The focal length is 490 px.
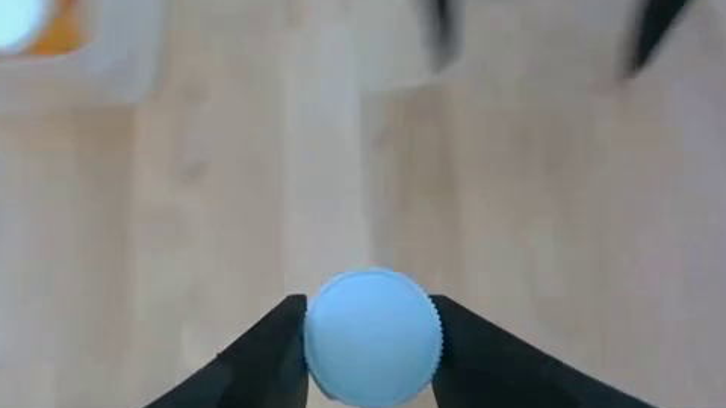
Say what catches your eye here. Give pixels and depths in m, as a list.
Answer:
- white-capped medicine bottle (369, 340): 0.092 m

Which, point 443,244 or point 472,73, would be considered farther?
point 472,73

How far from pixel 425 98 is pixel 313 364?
20.7 cm

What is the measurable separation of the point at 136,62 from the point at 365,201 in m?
0.156

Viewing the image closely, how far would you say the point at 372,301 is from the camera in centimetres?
9.4

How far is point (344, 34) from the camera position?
0.291m

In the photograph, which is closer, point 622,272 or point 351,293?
point 351,293

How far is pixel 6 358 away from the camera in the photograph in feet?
0.858

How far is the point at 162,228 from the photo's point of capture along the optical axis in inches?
10.71

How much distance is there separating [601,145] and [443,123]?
78 millimetres

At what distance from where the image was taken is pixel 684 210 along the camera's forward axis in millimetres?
243

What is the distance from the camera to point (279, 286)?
255mm

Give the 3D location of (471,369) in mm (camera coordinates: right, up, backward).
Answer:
(18, -27, -80)

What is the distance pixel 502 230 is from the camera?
250 millimetres

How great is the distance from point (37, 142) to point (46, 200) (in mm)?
40

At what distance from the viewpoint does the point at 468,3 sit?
0.287 metres

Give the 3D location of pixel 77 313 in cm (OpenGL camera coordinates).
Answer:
(-16.3, -6.3, -26.4)

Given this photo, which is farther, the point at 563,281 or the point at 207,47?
the point at 207,47
